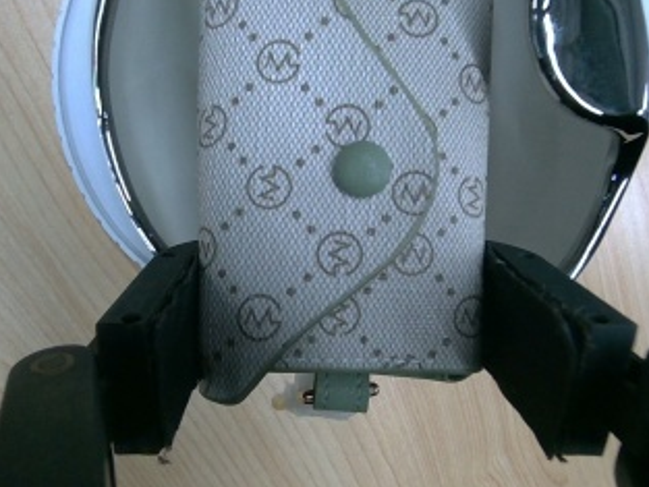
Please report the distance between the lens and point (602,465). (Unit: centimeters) 29.7
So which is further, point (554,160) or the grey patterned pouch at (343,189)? point (554,160)
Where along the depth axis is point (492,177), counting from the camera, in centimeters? 13.3
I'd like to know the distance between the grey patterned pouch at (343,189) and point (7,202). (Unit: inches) 5.4
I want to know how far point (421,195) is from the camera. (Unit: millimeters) 85
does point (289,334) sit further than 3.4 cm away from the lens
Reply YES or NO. YES
